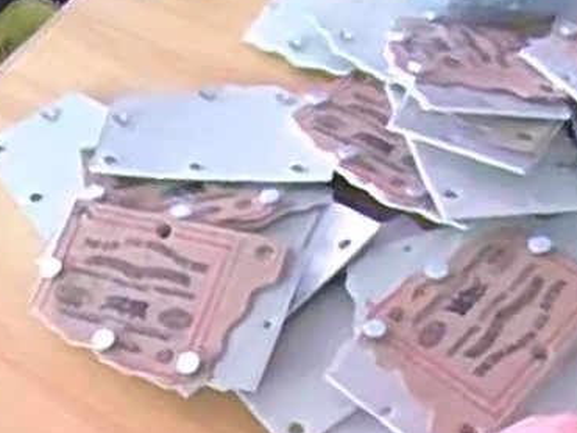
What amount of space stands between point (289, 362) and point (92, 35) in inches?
7.28

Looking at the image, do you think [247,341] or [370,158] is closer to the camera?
[247,341]

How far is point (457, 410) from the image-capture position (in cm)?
33.5

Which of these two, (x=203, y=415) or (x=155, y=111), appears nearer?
(x=203, y=415)

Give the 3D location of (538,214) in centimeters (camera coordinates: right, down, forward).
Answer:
(8.2, -0.1, 37.9)

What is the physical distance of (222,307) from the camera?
36.3cm

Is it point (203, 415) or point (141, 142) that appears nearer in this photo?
point (203, 415)

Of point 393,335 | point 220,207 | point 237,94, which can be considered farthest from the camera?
point 237,94

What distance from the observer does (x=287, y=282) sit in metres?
0.367

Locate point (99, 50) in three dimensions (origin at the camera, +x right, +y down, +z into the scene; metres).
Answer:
(-0.077, -0.067, 0.465)

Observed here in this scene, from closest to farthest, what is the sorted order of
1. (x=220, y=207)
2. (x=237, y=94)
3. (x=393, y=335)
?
1. (x=393, y=335)
2. (x=220, y=207)
3. (x=237, y=94)

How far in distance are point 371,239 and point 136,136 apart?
0.098 metres

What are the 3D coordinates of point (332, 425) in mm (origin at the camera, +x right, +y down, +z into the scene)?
(13, 63, 346)

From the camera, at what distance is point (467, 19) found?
44.8 centimetres

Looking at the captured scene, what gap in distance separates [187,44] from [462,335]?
0.599ft

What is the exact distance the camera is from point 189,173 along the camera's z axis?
0.403 m

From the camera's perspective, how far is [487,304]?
35.9cm

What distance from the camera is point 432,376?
0.345 meters

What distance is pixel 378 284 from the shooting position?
36.9 cm

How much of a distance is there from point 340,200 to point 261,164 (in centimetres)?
3.1

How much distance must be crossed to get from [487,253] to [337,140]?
2.74 inches

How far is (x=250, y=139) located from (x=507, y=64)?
0.313 ft

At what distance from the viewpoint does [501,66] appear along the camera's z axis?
0.408 meters
